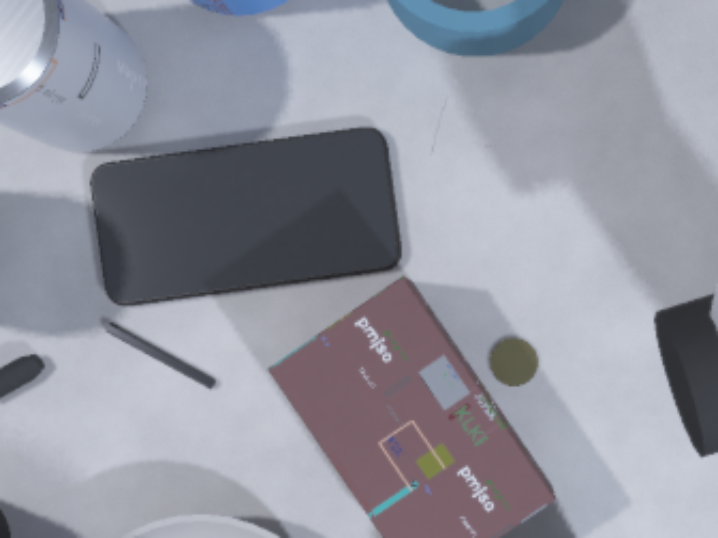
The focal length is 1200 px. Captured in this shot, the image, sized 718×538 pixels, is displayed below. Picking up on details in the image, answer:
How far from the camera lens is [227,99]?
59.2 cm

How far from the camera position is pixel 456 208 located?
576 mm

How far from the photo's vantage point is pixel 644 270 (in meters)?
0.564

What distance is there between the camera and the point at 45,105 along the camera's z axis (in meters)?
0.505

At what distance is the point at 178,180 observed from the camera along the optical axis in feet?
1.918

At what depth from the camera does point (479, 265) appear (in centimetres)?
57.3

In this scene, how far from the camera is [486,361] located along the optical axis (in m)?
0.570

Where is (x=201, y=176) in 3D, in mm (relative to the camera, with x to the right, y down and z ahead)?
(-74, -44, 583)

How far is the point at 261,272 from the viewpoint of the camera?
1.894 ft

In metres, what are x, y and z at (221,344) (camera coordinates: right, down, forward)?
(-0.066, 0.037, 0.586)

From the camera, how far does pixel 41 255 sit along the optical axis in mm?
599
